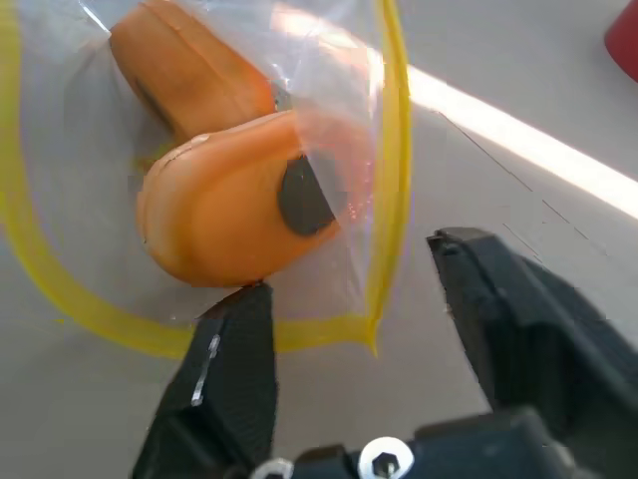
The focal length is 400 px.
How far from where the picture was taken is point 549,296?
0.206ft

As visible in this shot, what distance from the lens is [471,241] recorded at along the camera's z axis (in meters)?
0.075

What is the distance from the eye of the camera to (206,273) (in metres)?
0.090

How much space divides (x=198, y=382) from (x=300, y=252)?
0.154 feet

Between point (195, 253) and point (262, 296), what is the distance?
2.0cm

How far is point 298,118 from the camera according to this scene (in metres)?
0.105

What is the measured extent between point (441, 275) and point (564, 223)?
0.112m

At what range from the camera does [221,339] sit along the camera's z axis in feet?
0.240

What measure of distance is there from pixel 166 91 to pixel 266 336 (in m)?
0.082

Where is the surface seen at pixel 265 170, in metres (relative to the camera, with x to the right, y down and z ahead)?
(-0.012, -0.016, 0.093)

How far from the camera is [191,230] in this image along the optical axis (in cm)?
8.5

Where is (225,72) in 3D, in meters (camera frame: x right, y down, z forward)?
(-0.027, -0.050, 0.118)

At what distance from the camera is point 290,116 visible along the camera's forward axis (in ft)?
0.344

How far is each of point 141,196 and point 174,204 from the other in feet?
0.052

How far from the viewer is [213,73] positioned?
11.7cm

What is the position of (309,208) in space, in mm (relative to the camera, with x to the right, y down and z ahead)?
(-1, -8, 103)

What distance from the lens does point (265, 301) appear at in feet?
0.319
